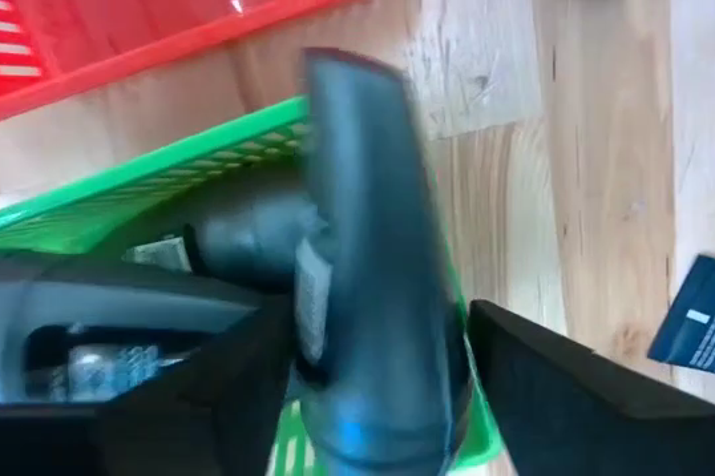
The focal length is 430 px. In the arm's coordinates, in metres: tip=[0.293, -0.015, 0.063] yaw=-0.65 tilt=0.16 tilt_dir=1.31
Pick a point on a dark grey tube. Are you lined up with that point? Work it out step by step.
Dark grey tube: at (372, 265)
Spot straight below the gripper: (382, 315)
Offset right in the picture ≈ -0.003 m
Offset up in the picture ≈ 0.019 m
Picture right, in the arm's axes = (cos(yaw), sin(yaw)) = (cos(-0.65), sin(-0.65)) = (0.796, -0.605)
Picture up, in the arm's axes = (-sin(yaw), cos(yaw)) = (0.605, 0.796)
Move = offset right · picture right + offset up · picture up = -0.003 · (0.796, -0.605) + 0.019 · (0.605, 0.796) = (0.009, 0.017) m
Goal = tip + move = (0.293, -0.015) + (0.009, 0.017) = (0.302, 0.002) m
Distance to move = √(0.009² + 0.017²) = 0.019 m
Lined up (within 0.02 m)? 0.019 < 0.02, so yes
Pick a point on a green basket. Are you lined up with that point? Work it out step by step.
Green basket: at (181, 172)
Spot straight below the gripper: (382, 315)
Offset right in the picture ≈ -0.052 m
Offset up in the picture ≈ 0.036 m
Picture right, in the arm's axes = (cos(yaw), sin(yaw)) = (cos(-0.65), sin(-0.65)) = (0.796, -0.605)
Picture up, in the arm's axes = (-sin(yaw), cos(yaw)) = (0.605, 0.796)
Move = offset right · picture right + offset up · picture up = -0.052 · (0.796, -0.605) + 0.036 · (0.605, 0.796) = (-0.020, 0.060) m
Goal = tip + move = (0.293, -0.015) + (-0.020, 0.060) = (0.273, 0.045) m
Distance to move = √((-0.020)² + 0.060²) = 0.063 m
Lined up (within 0.02 m)? 0.063 ≥ 0.02, so no
